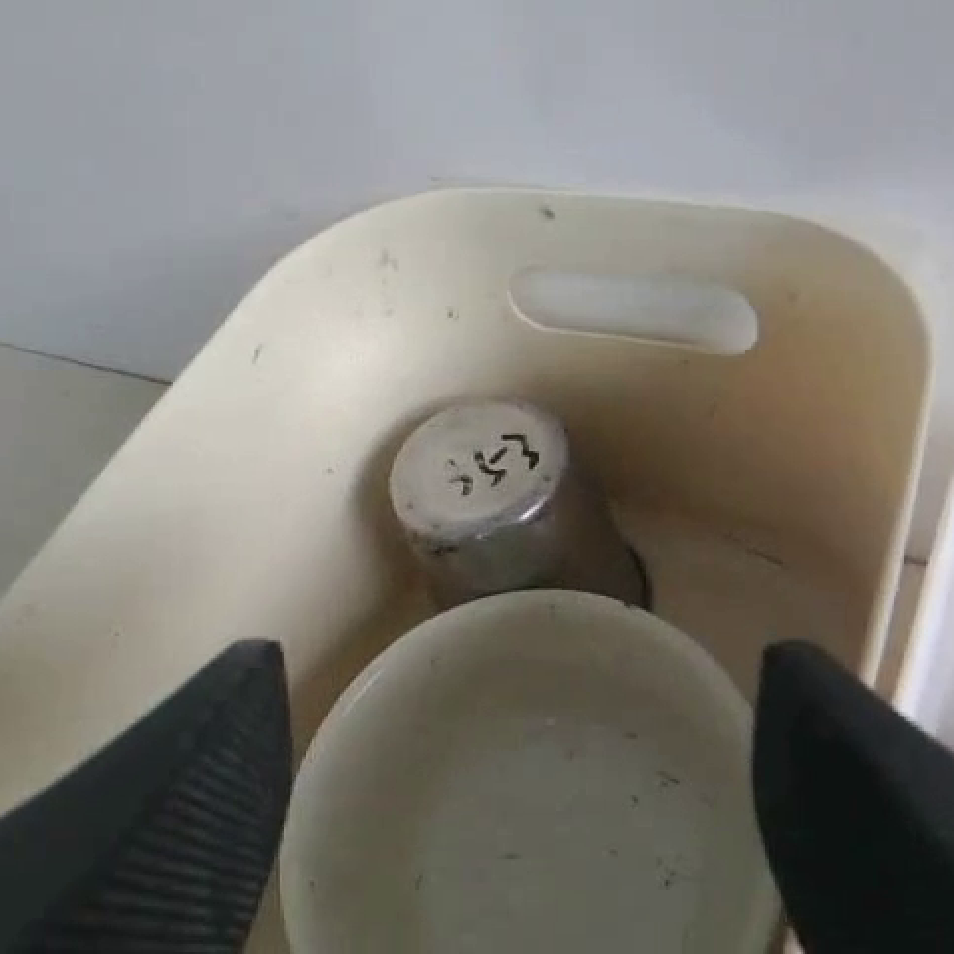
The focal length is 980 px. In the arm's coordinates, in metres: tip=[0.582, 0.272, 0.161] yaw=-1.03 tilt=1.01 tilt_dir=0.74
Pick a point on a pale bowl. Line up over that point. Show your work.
Pale bowl: at (533, 795)
Spot straight below the gripper: (717, 952)
Error right in the image ~ -0.049 m
Error up in the image ~ 0.042 m
Image right, in the arm's axes = (cos(yaw), sin(yaw)) = (cos(-1.03), sin(-1.03)) = (0.515, -0.857)
Image up, in the arm's axes = (-sin(yaw), cos(yaw)) = (0.857, 0.515)
Move = error right * image right + error up * image up = -0.049 * (0.515, -0.857) + 0.042 * (0.857, 0.515) = (0.011, 0.064) m
Goal = tip + move = (0.582, 0.272) + (0.011, 0.064) = (0.593, 0.336) m
Distance to move = sqrt(0.011**2 + 0.064**2) = 0.065 m
Lined up before moving (within 0.02 m)? 0.065 >= 0.02, so no
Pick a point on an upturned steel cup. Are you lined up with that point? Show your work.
Upturned steel cup: at (479, 487)
Spot straight below the gripper: (717, 952)
Error right in the image ~ -0.047 m
Error up in the image ~ 0.112 m
Image right, in the arm's axes = (cos(yaw), sin(yaw)) = (cos(-1.03), sin(-1.03)) = (0.515, -0.857)
Image up, in the arm's axes = (-sin(yaw), cos(yaw)) = (0.857, 0.515)
Move = error right * image right + error up * image up = -0.047 * (0.515, -0.857) + 0.112 * (0.857, 0.515) = (0.072, 0.098) m
Goal = tip + move = (0.582, 0.272) + (0.072, 0.098) = (0.654, 0.370) m
Distance to move = sqrt(0.072**2 + 0.098**2) = 0.122 m
Lined up (within 0.02 m)? 0.122 >= 0.02, so no
